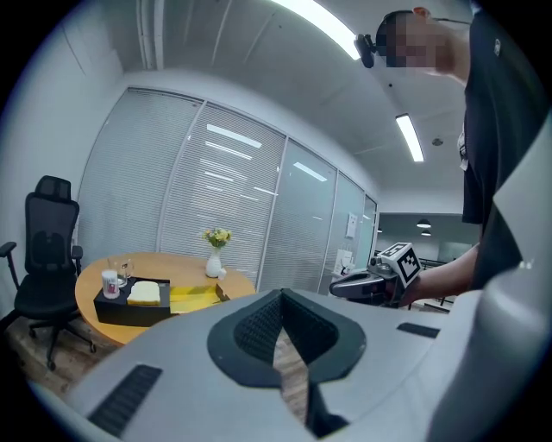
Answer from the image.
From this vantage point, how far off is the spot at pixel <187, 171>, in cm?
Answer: The spot at pixel <187, 171> sits about 106.3 centimeters away.
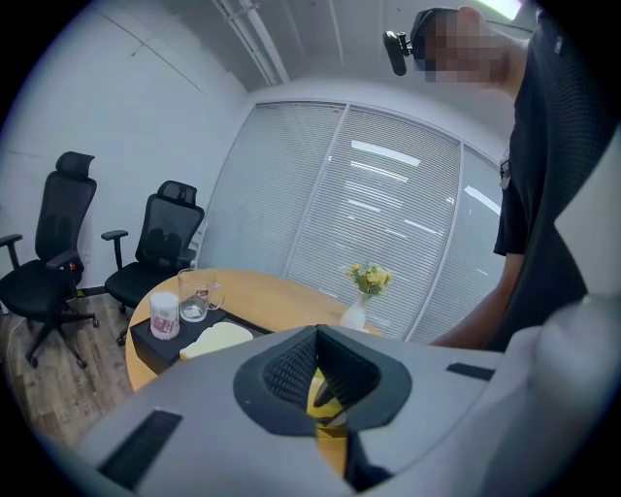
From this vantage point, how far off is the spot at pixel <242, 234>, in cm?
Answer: The spot at pixel <242, 234> sits about 125.9 centimeters away.
